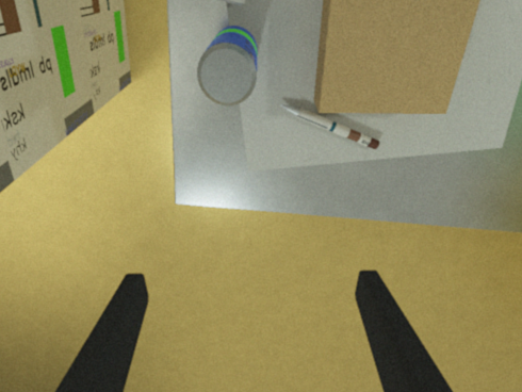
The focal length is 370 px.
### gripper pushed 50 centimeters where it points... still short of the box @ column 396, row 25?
No.

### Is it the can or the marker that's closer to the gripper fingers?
can

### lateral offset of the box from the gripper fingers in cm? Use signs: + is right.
15.0

